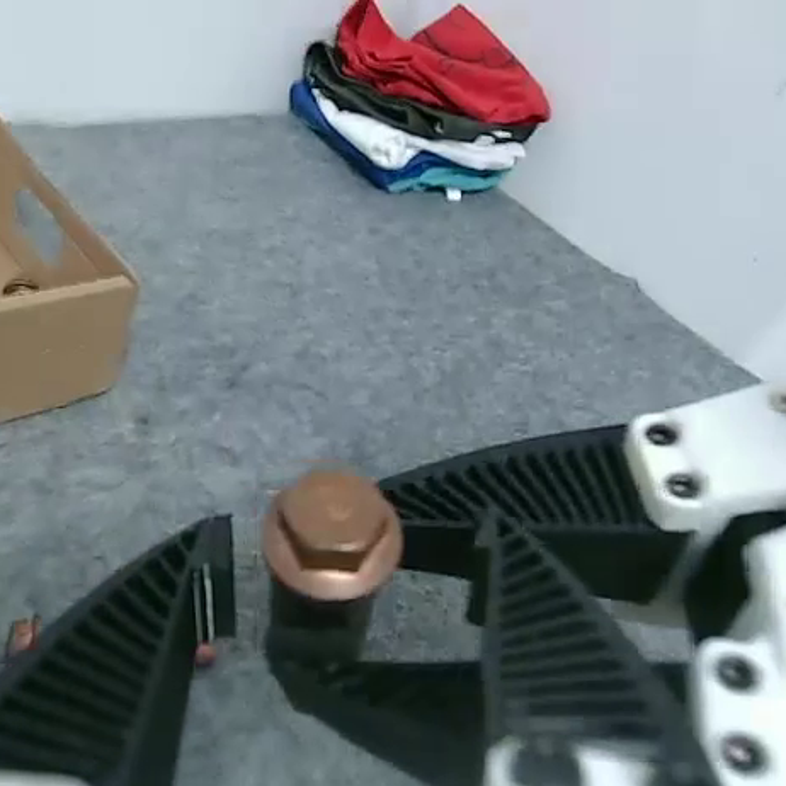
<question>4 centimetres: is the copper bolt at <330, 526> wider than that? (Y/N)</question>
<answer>N.</answer>
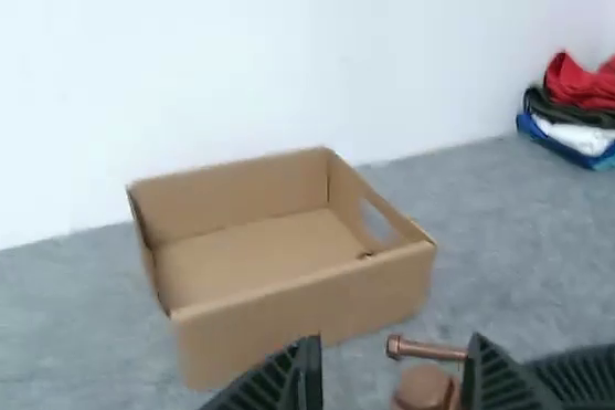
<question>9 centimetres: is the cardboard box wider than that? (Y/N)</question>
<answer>Y.</answer>
